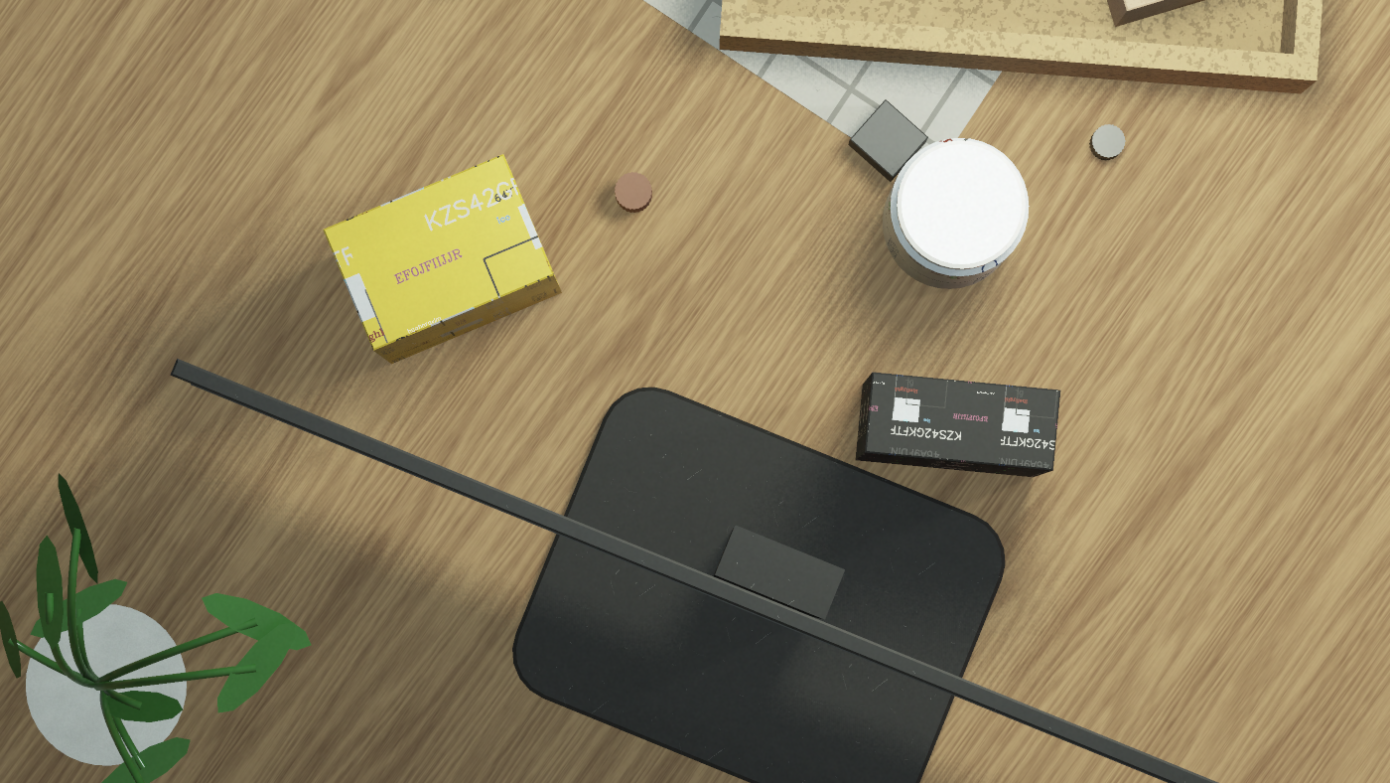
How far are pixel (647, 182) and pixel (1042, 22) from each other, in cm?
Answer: About 22 centimetres
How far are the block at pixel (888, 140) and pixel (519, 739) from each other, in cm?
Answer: About 36 centimetres
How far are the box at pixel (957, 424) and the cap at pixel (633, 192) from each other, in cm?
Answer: About 24 centimetres
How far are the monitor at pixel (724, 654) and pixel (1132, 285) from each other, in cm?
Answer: About 28 centimetres
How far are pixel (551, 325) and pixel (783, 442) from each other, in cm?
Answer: About 13 centimetres
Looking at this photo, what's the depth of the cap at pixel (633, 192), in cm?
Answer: About 286 centimetres
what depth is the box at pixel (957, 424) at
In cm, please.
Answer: About 272 centimetres
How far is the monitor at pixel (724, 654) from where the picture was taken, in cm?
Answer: About 287 centimetres
